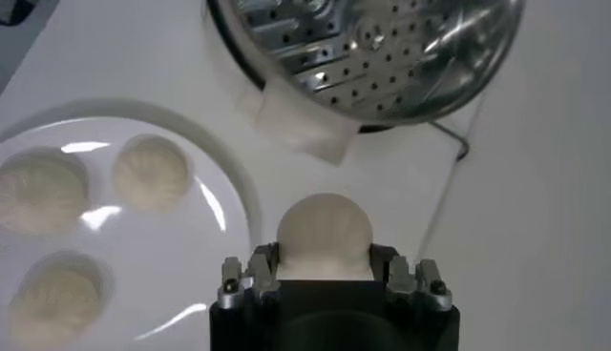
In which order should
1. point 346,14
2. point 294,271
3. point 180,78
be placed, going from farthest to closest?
1. point 180,78
2. point 346,14
3. point 294,271

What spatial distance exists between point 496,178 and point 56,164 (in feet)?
2.283

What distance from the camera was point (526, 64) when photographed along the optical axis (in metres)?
0.587

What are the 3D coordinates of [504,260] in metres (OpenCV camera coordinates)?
(0.396, 0.170, 0.629)

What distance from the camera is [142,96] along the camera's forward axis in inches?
15.59

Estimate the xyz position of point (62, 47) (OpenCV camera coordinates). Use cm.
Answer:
(-28.9, -15.2, 36.3)

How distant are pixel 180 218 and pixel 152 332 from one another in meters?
0.155

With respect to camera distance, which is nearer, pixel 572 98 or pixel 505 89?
pixel 505 89

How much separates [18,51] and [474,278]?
76.5cm

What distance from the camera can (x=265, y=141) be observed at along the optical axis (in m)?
0.458

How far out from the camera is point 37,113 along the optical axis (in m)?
0.357

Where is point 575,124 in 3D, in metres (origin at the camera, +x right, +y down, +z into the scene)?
(0.570, -0.112, 0.663)

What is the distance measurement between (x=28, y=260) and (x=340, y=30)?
17.26 inches

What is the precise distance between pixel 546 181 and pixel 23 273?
2.899ft

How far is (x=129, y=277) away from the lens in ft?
1.304

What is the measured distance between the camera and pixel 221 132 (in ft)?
1.425

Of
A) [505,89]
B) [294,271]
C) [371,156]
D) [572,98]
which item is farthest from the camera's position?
[572,98]

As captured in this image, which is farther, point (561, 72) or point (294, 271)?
point (561, 72)

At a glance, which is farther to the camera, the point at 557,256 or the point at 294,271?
the point at 557,256

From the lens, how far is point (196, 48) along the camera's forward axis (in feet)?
1.366

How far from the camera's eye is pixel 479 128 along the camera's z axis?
23.08 inches

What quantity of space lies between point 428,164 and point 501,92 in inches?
7.94

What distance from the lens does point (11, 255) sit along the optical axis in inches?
13.79
